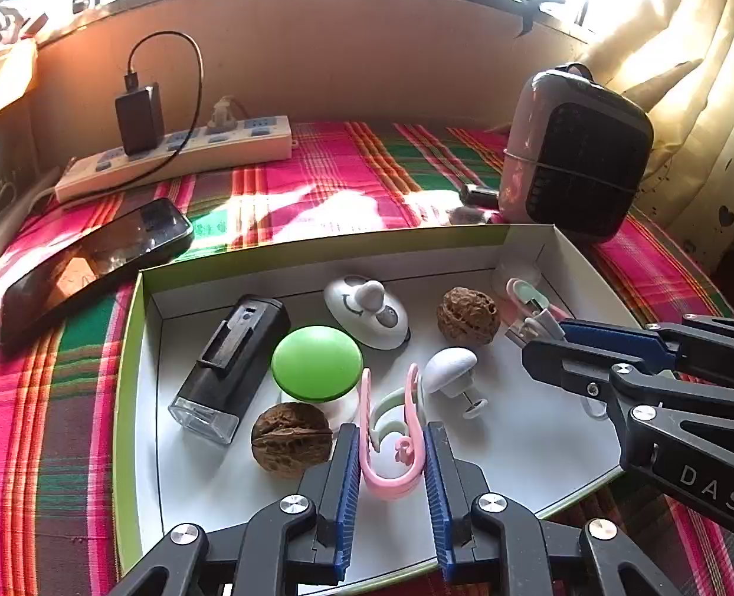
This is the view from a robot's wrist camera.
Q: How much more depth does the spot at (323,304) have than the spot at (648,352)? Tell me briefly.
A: Just about 0.076 m.
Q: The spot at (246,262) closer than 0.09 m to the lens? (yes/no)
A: No.
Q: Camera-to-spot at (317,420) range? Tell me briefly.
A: I'd estimate 0.121 m.
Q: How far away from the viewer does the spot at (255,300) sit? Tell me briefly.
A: Roughly 0.161 m.
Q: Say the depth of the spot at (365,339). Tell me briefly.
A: It's roughly 0.158 m from the lens.
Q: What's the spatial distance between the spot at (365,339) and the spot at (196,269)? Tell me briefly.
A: ~0.088 m
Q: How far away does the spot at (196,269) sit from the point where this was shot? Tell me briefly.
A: I'd estimate 0.161 m.
